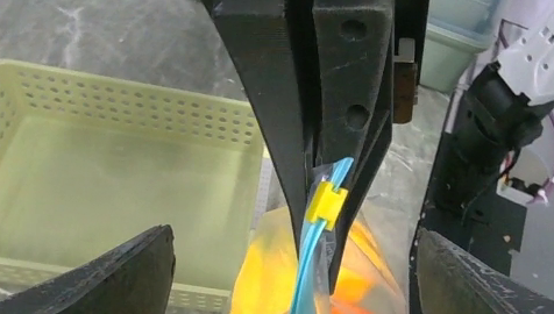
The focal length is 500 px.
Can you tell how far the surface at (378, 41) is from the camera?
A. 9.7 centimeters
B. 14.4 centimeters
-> B. 14.4 centimeters
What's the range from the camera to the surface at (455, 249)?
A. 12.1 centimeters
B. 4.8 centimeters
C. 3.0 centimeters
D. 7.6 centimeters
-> A. 12.1 centimeters
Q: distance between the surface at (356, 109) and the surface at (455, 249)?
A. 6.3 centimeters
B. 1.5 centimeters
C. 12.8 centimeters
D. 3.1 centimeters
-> A. 6.3 centimeters
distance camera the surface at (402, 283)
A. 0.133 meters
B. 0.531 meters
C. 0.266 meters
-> B. 0.531 meters
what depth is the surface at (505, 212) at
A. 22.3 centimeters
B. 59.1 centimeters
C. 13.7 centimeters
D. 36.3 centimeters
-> B. 59.1 centimeters
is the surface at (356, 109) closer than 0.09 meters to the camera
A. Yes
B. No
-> B. No
